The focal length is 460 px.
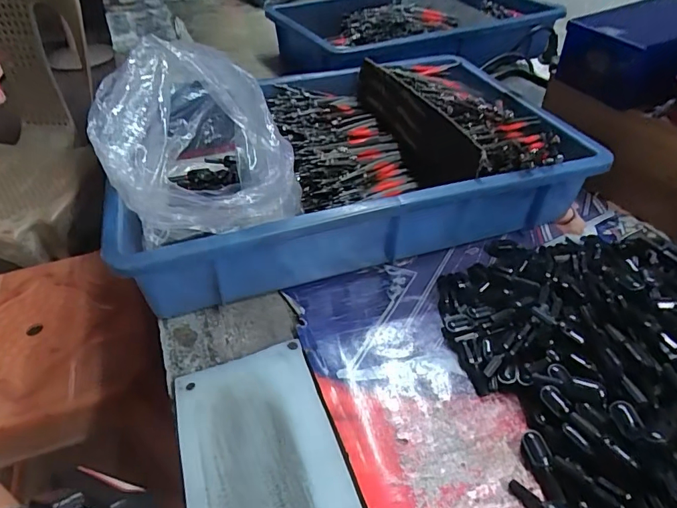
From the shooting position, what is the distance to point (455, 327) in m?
0.359

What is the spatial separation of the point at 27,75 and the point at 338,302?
1.099 m

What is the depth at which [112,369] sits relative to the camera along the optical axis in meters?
0.574

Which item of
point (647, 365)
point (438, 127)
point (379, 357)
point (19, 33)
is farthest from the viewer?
point (19, 33)

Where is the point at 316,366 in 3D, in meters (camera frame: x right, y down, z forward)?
(-0.016, 0.082, 0.336)

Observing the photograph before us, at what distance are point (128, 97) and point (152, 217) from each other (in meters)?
0.135

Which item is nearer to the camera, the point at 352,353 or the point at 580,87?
the point at 352,353

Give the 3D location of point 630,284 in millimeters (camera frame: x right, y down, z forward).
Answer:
(214, 22, 339)

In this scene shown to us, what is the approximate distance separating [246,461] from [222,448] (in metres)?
0.018

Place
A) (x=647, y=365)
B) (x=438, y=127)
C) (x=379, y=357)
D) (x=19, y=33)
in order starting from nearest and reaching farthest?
(x=647, y=365)
(x=379, y=357)
(x=438, y=127)
(x=19, y=33)

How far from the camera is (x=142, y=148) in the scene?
375 millimetres

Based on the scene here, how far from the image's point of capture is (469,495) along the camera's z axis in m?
0.275

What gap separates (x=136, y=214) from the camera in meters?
0.336

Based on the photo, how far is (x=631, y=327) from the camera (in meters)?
0.307

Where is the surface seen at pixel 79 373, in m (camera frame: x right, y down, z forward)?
(-0.316, 0.147, 0.563)

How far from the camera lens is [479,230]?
0.432 meters

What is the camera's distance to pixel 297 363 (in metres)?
0.339

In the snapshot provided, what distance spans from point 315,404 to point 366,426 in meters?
0.037

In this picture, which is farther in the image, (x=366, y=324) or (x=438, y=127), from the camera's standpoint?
(x=438, y=127)

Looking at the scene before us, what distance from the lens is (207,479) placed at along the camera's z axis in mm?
273

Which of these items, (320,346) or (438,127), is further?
(438,127)

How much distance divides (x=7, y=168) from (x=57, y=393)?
799 millimetres

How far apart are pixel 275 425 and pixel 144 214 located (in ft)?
0.570
